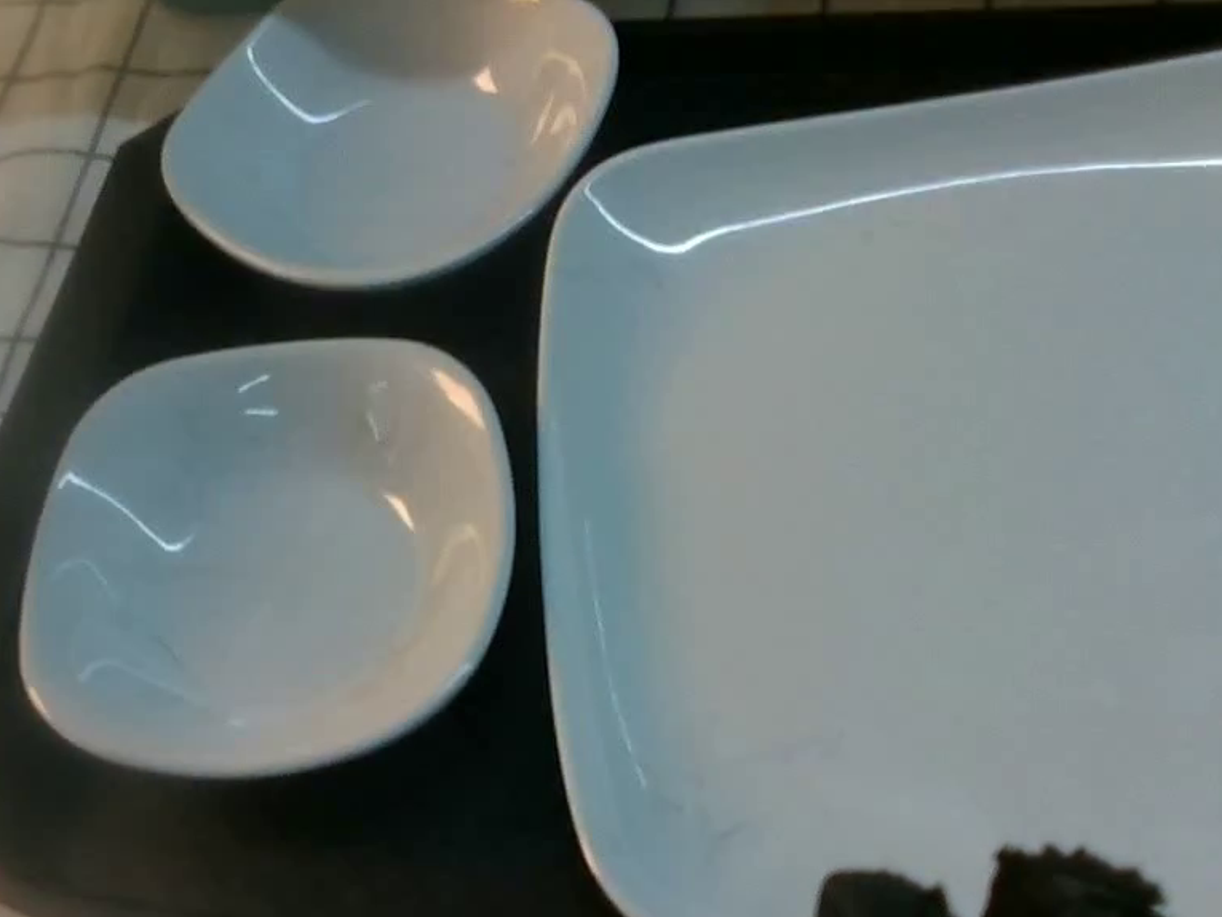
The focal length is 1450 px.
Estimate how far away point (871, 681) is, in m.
0.35
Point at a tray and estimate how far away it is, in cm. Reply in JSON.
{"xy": [392, 865], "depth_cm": 35.5}
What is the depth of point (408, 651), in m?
0.38
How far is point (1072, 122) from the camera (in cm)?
40.2
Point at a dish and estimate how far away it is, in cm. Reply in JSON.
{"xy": [278, 518], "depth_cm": 41.4}
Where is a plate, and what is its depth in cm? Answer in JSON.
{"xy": [384, 130], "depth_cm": 47.3}
